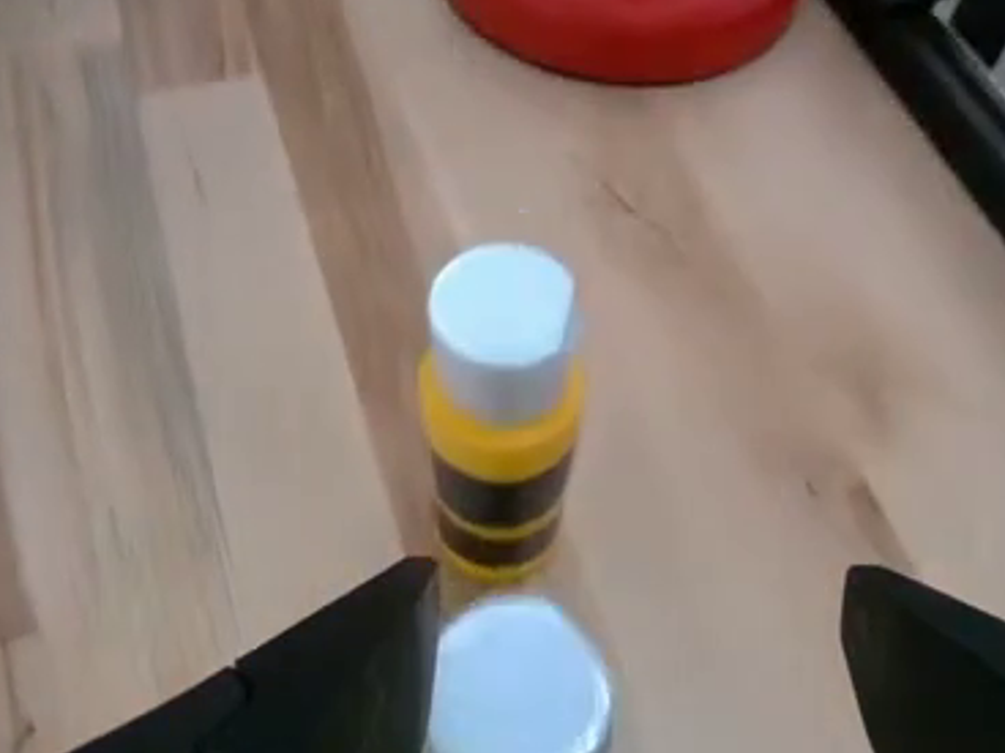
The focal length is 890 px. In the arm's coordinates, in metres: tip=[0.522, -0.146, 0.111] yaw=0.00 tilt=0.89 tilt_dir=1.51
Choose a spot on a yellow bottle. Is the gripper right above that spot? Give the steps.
Yellow bottle: at (498, 372)
Spot straight below the gripper: (624, 655)
Gap right in the picture ≈ -0.021 m
Gap up in the picture ≈ 0.049 m
Picture right, in the arm's axes = (cos(yaw), sin(yaw)) = (cos(0.00), sin(0.00)) = (1.000, 0.000)
Picture up, in the arm's axes = (-sin(yaw), cos(yaw)) = (0.000, 1.000)
Move = gap right × picture right + gap up × picture up = -0.021 × (1.000, 0.000) + 0.049 × (0.000, 1.000) = (-0.021, 0.049) m
New position = tip + move = (0.522, -0.146) + (-0.021, 0.049) = (0.501, -0.097) m
Distance to move = √((-0.021)² + 0.049²) = 0.053 m
Lined up (within 0.02 m)? 0.053 ≥ 0.02, so no
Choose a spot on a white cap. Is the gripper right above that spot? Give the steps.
White cap: at (503, 287)
Spot straight below the gripper: (624, 655)
Gap right in the picture ≈ -0.020 m
Gap up in the picture ≈ 0.064 m
Picture right, in the arm's axes = (cos(yaw), sin(yaw)) = (cos(0.00), sin(0.00)) = (1.000, 0.000)
Picture up, in the arm's axes = (-sin(yaw), cos(yaw)) = (0.000, 1.000)
Move = gap right × picture right + gap up × picture up = -0.020 × (1.000, 0.000) + 0.064 × (0.000, 1.000) = (-0.020, 0.064) m
New position = tip + move = (0.522, -0.146) + (-0.020, 0.064) = (0.502, -0.082) m
Distance to move = √((-0.020)² + 0.064²) = 0.067 m
Lined up (within 0.02 m)? 0.067 ≥ 0.02, so no
